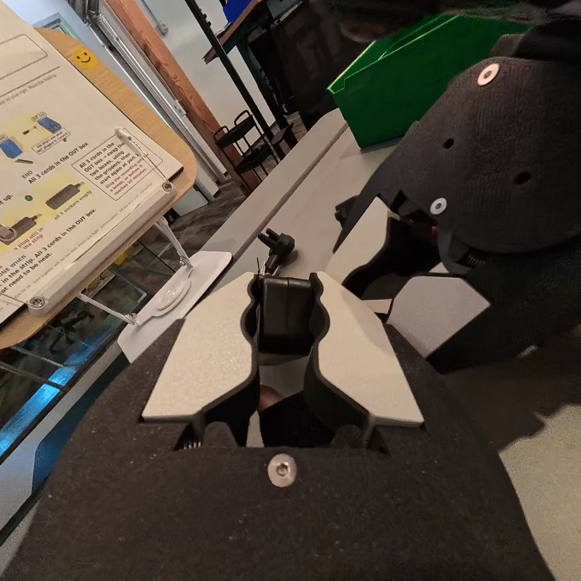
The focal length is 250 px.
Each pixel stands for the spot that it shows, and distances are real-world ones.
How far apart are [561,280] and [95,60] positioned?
1.632 feet

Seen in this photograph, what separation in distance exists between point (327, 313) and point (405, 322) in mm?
34

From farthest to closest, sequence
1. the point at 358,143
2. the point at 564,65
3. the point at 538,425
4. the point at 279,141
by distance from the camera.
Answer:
the point at 279,141
the point at 358,143
the point at 538,425
the point at 564,65

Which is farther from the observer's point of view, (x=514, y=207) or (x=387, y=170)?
(x=387, y=170)

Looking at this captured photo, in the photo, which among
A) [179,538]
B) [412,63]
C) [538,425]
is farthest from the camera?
[412,63]

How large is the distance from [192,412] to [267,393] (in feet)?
0.163

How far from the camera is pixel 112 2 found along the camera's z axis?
2.030 m

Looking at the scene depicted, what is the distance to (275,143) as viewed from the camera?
131.1cm

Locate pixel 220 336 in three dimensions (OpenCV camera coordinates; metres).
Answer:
(-0.024, 0.016, 0.086)

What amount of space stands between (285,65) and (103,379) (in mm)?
1660

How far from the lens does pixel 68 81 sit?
0.985ft

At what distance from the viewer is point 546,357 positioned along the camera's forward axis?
13.3 centimetres

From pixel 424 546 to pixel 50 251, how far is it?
378 millimetres

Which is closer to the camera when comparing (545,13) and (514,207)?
(545,13)

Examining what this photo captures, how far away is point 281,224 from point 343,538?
1.299 ft

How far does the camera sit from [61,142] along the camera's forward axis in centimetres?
29.1

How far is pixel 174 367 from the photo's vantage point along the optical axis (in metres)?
0.074

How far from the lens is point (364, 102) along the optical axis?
36.5cm

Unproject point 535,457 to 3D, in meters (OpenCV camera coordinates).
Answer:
(0.108, 0.074, 0.113)

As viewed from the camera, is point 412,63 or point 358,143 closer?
point 412,63

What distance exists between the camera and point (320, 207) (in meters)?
0.376

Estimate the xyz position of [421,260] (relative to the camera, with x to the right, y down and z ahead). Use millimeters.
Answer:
(66, -15, 129)

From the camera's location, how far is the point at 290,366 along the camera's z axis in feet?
0.703
